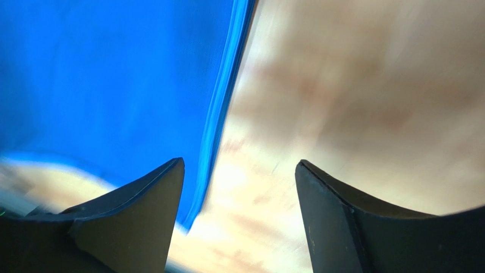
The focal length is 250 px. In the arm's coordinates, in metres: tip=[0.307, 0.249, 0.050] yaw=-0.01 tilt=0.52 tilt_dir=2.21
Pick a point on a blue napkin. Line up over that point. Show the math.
Blue napkin: pixel (118, 67)
Spot straight below the gripper: (254, 138)
Error right in the image ≈ -0.109 m
Error up in the image ≈ 0.045 m
Image right, in the arm's axes = (cos(yaw), sin(yaw)) = (cos(-0.01), sin(-0.01)) = (1.000, -0.010)
Image up, in the arm's axes = (-sin(yaw), cos(yaw)) = (0.010, 1.000)
Move = error right * image right + error up * image up = -0.109 * (1.000, -0.010) + 0.045 * (0.010, 1.000) = (-0.109, 0.046) m
Goal = tip + move = (0.307, 0.249) + (-0.109, 0.046) = (0.198, 0.295) m
Length of the move = sqrt((-0.109)^2 + 0.046^2) = 0.118 m
Lined up before moving (within 0.02 m)? 0.118 >= 0.02, so no
